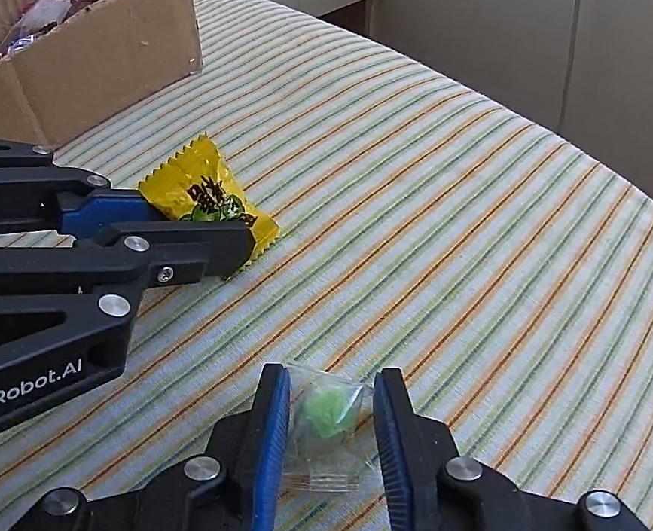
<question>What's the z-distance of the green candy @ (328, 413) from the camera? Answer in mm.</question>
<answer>111 millimetres.</answer>
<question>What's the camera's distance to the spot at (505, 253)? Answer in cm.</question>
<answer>15.9 centimetres.</answer>
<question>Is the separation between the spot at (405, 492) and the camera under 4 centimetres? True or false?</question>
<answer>False.</answer>
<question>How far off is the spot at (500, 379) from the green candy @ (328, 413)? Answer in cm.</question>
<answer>5.6 centimetres.</answer>
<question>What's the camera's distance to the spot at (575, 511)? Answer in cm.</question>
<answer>6.7 centimetres.</answer>
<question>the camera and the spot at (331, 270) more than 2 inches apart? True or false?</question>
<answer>True.</answer>
